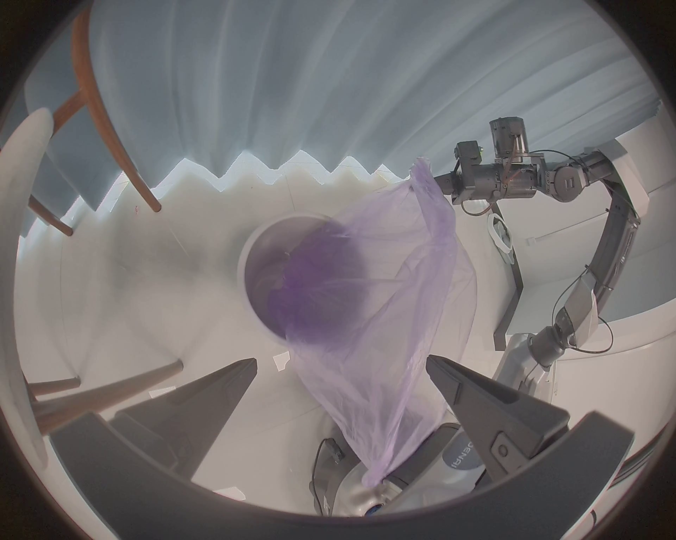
Q1. How far off is the spot at 495,317 from whoever took this picture in centimeters? Reply in plain English.
A1. 105.0 cm, roughly.

Q2. what depth is the spot at 211,274 at
I need it in centimeters. Reply in plain English.
A2. Looks like 41.2 cm.

Q3. What distance is there between the spot at 410,111 and the spot at 211,274 in centimeters? Reply in plain English.
A3. Roughly 76.0 cm in a straight line.

Q4. Find the depth of the spot at 410,111. I need it in centimeters. Reply in plain English.
A4. The depth is 43.8 cm.

Q5. Kindly provide the distance between the spot at 201,215 and the spot at 470,226. I need it in centimeters. Reply in plain English.
A5. ~155.6 cm

Q6. Would you say the spot at 470,226 is behind the spot at 393,149, depth-wise, from the camera's view? (yes/no)
A6. Yes

